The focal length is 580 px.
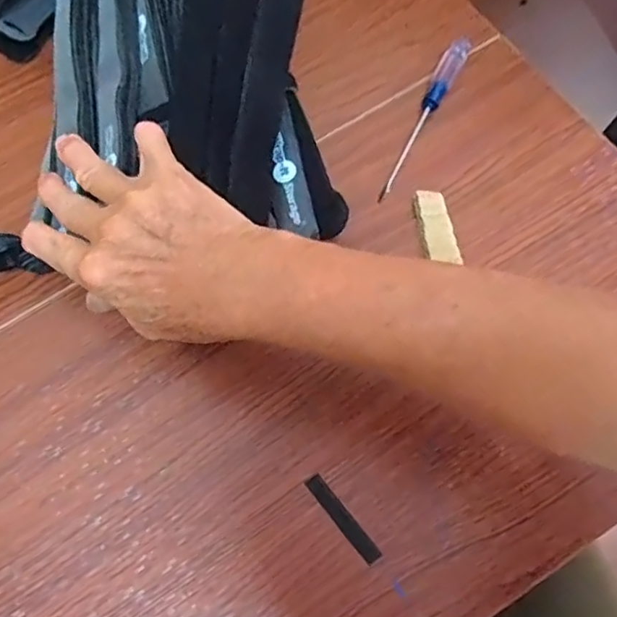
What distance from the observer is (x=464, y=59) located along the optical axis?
0.434 metres

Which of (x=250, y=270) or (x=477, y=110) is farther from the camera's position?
(x=477, y=110)

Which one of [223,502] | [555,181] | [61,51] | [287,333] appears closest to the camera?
[287,333]

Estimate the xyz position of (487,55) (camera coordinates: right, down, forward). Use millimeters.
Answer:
(112, -163, 443)

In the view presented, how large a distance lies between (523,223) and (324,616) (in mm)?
271

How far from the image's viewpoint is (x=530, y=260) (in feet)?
1.294

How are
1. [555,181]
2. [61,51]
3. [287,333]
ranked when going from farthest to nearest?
1. [555,181]
2. [61,51]
3. [287,333]

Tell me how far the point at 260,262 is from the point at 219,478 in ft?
0.430

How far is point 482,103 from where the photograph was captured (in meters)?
0.432

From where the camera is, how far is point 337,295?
0.834ft

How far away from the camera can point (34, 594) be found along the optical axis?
27.4 cm

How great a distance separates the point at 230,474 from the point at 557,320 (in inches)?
7.11

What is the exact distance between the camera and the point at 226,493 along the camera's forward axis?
0.313m

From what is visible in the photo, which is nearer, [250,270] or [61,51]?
[250,270]

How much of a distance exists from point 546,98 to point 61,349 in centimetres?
35.8

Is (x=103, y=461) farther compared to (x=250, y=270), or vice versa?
(x=103, y=461)

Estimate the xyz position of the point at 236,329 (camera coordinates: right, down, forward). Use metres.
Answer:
(-0.036, 0.012, 0.263)

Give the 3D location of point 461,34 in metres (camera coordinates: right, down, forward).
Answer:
(0.096, -0.180, 0.448)

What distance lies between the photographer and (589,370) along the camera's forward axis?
23.6 centimetres

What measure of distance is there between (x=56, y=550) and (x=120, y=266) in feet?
0.531

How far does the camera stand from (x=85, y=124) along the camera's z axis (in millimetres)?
349

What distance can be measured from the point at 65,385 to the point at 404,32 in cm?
33.6

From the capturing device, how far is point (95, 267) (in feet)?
0.900
